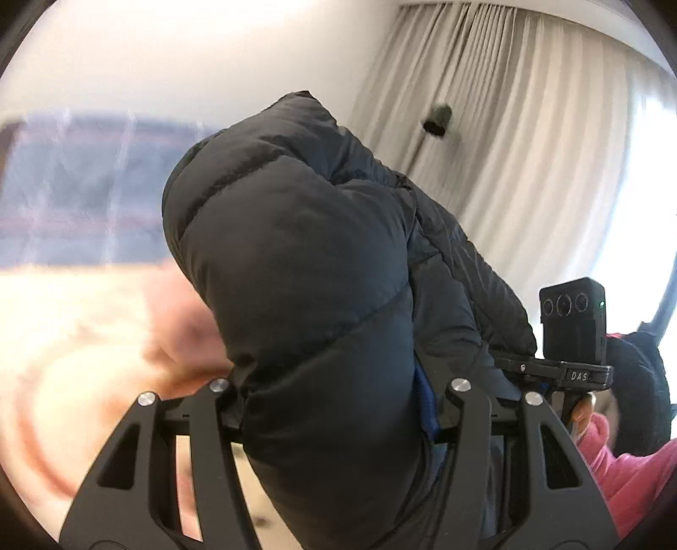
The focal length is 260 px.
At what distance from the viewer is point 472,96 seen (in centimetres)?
95.1

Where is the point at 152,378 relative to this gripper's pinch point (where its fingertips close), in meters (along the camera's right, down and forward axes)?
(-0.259, 0.114, 0.142)

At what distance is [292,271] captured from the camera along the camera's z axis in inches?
2.86

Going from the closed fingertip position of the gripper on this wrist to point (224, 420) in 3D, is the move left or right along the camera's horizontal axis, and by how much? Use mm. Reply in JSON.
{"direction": "left", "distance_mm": 34}

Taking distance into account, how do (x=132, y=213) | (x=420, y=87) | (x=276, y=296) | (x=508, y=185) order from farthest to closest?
(x=420, y=87), (x=508, y=185), (x=132, y=213), (x=276, y=296)

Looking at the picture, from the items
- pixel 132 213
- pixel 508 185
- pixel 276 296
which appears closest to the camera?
pixel 276 296

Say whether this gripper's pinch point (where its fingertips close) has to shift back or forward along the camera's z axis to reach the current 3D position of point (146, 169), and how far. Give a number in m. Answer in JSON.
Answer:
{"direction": "forward", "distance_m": 0.573}

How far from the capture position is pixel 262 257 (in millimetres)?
72

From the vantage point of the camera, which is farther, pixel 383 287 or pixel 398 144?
pixel 398 144

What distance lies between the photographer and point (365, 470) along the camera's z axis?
6.9 centimetres

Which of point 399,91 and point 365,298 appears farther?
point 399,91

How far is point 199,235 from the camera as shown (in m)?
0.08

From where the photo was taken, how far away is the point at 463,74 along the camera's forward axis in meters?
0.94

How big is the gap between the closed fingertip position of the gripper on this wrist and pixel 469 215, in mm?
1207

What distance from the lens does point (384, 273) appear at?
8.8 centimetres

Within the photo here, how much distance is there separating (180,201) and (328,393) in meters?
0.09

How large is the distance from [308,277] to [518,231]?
1235mm

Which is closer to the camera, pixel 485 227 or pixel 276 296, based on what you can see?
pixel 276 296

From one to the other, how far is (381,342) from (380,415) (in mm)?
25

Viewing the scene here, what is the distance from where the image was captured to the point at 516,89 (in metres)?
0.80

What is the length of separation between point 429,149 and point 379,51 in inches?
32.31

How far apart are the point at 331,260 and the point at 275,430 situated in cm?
5.5

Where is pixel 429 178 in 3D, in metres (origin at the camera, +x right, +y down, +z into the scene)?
(0.465, -0.478, 1.205)

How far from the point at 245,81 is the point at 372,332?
1327mm

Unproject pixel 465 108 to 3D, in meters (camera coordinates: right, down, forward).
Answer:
(0.632, -0.815, 0.995)

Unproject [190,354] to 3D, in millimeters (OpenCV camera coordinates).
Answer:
(-199, 110, 298)

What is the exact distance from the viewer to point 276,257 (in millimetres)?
72
